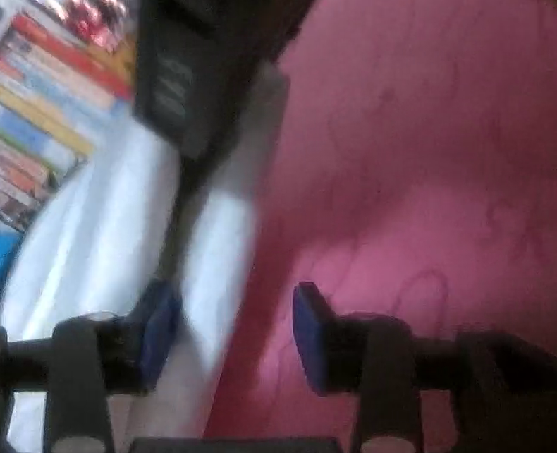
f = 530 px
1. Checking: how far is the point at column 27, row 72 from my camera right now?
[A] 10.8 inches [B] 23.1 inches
B
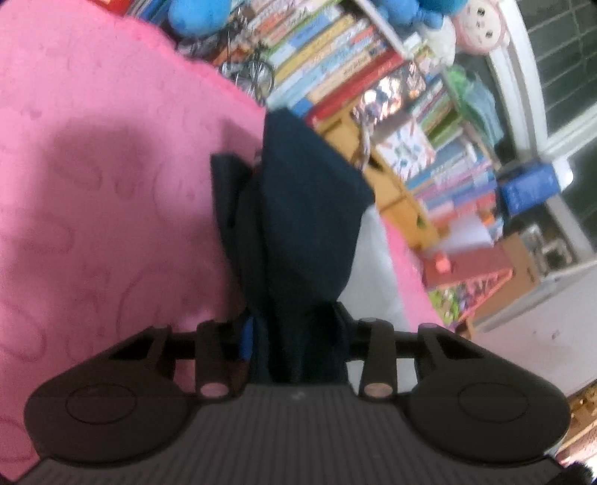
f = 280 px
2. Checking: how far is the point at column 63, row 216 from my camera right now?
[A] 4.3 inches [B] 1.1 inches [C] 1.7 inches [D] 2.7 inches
A
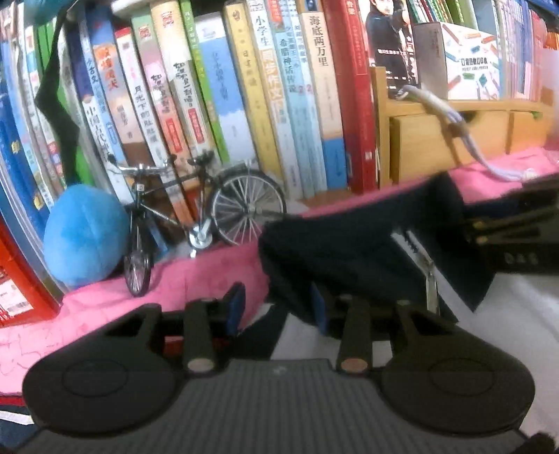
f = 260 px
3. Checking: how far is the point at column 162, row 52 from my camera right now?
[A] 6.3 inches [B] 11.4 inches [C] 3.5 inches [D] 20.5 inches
A
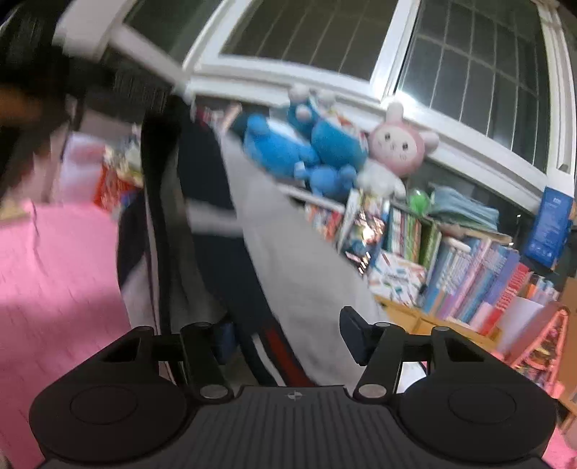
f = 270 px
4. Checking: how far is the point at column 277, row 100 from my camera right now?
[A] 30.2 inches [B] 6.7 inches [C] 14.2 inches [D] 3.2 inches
A
